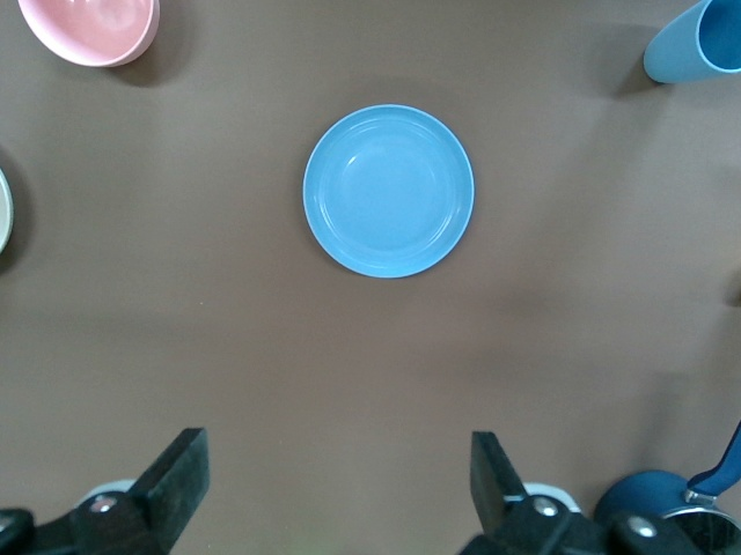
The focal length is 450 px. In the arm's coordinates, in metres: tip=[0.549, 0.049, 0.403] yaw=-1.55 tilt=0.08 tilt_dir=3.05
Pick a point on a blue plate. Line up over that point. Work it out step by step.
Blue plate: pixel (388, 191)
Where the gripper would land: (363, 266)
Gap right in the image ≈ 0.031 m
Gap up in the image ≈ 0.090 m
Image right, in the arm's axes = (cos(yaw), sin(yaw)) = (cos(-1.55), sin(-1.55)) = (0.021, -1.000)
Image up, in the arm's axes = (-sin(yaw), cos(yaw)) = (1.000, 0.021)
Move = gap right × image right + gap up × image up = 0.031 × (0.021, -1.000) + 0.090 × (1.000, 0.021) = (0.091, -0.029) m
Target = tip + move = (0.549, 0.049) + (0.091, -0.029) = (0.640, 0.020) m
Distance to move = √(0.091² + (-0.029)²) = 0.096 m
Lined up already (within 0.02 m)? 0.096 ≥ 0.02, so no
